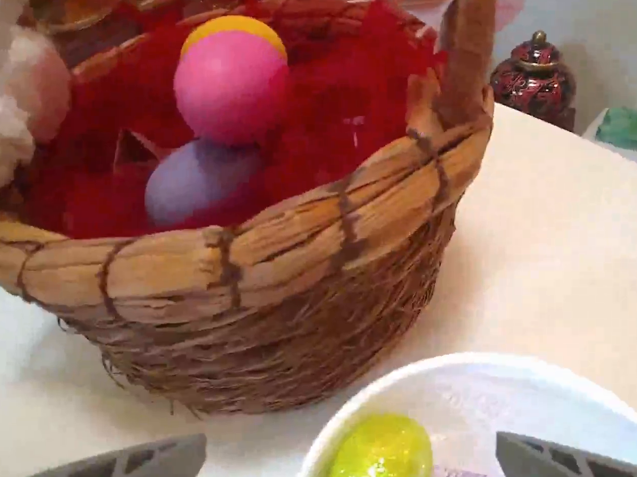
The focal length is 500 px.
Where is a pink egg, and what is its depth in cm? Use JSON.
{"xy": [230, 81], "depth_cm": 16.0}
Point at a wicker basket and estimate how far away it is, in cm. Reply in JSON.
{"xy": [266, 312], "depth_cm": 17.5}
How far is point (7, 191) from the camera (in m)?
0.189
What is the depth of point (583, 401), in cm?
18.2
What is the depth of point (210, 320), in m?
0.168
